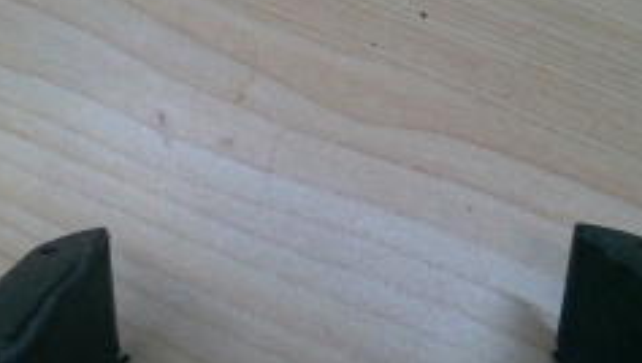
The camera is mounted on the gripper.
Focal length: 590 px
- Measure how much further back the point at (136, 79) is relative to the point at (605, 274). Tell me briefly.
- 5.2 cm more distance.
- Guess how far the point at (255, 14) is from the lens. Tell me briefly.
- Roughly 14.4 cm.
- How far does the point at (283, 223) lie from the point of view of this shot? Tell me briefly.
- 11.4 cm or so.
